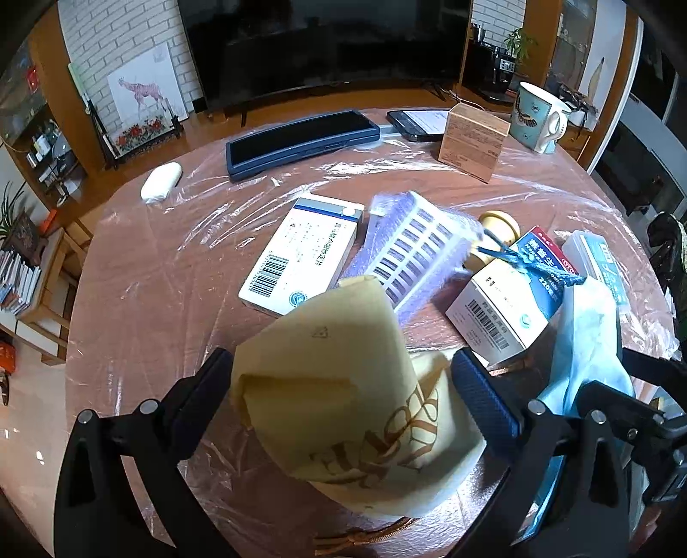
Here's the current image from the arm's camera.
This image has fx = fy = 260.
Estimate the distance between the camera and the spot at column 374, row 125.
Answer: That's 240 millimetres.
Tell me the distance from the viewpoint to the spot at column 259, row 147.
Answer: About 229 millimetres.
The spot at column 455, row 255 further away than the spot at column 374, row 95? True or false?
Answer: false
